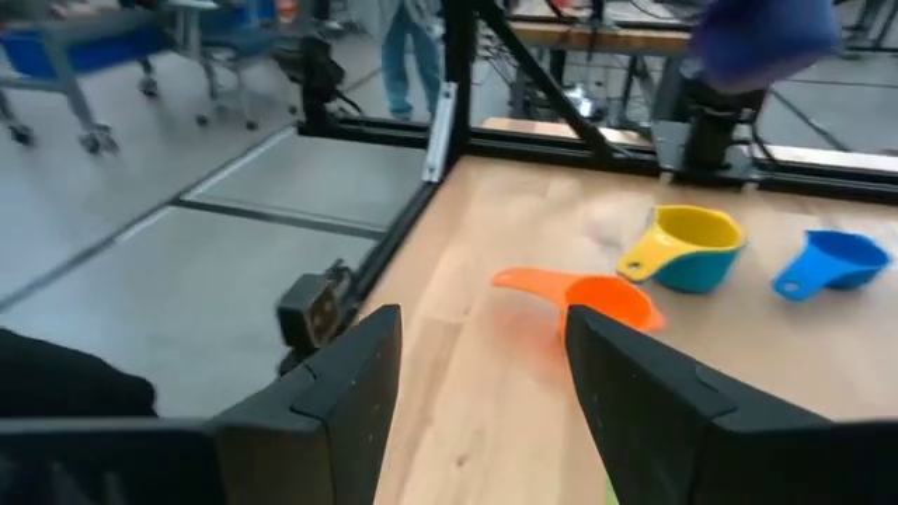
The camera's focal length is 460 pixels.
(1) From the viewpoint of someone facing the lens, which side is the yellow cup at [684, 253] on when compared to the blue cup at [839, 261], right or left?
Options: left | right
Solution: right
(2) If the frame were rotated by one half-turn, where would the yellow cup at [684, 253] sit relative to the blue cup at [839, 261], right or left?
Options: right | left
Solution: right
